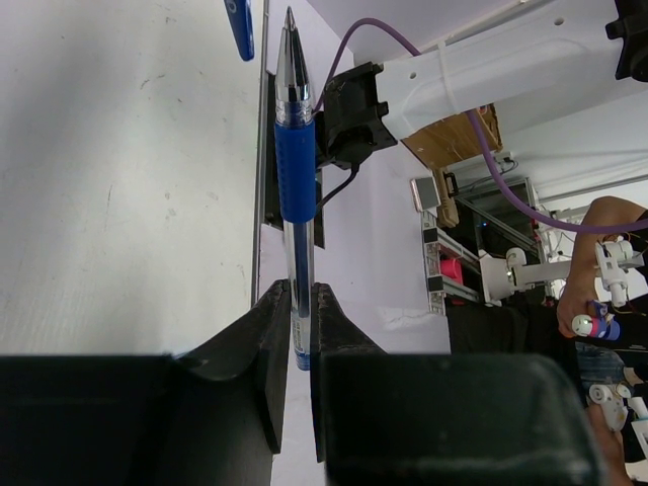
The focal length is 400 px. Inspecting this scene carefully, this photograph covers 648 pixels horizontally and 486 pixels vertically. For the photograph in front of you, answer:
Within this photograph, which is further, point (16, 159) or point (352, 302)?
point (352, 302)

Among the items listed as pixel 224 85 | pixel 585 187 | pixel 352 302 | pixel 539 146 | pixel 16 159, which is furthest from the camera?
pixel 585 187

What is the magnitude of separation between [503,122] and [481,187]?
5.949ft

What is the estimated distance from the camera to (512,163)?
2479 millimetres

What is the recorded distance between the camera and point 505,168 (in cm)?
249.9

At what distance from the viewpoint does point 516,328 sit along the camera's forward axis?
1018 mm

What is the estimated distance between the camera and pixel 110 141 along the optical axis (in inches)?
12.35

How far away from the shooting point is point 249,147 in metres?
0.450

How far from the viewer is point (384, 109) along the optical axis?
38.5cm

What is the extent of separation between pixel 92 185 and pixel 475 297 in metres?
0.923

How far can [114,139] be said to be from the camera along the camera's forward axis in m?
0.317

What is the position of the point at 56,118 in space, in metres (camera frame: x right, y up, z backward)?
(-0.187, 0.092, -0.283)

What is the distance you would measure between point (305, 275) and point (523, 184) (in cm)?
302.8

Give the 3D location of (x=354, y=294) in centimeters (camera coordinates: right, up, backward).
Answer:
(5.6, -6.9, -58.1)

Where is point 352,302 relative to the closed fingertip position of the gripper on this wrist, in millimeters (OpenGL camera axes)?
(58, -62, -421)

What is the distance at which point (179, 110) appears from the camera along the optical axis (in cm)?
37.7

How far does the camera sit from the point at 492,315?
1032 mm

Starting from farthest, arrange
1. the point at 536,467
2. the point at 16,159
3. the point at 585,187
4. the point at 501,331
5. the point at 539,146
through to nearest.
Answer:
the point at 585,187 > the point at 539,146 > the point at 501,331 > the point at 16,159 > the point at 536,467

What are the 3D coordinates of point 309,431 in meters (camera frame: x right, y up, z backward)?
(-0.001, -0.027, -0.057)

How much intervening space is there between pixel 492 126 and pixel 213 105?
0.709 meters

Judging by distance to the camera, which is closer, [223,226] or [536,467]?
[536,467]

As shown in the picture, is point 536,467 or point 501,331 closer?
point 536,467

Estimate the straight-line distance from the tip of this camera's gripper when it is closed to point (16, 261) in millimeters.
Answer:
208

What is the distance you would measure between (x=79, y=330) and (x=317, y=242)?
310 mm

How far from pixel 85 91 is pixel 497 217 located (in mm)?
3014

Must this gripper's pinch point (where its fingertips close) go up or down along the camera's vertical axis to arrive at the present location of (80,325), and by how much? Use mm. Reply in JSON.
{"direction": "down", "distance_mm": 37}

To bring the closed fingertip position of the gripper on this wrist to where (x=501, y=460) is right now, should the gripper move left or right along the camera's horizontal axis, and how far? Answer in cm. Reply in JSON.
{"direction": "right", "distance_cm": 1.9}
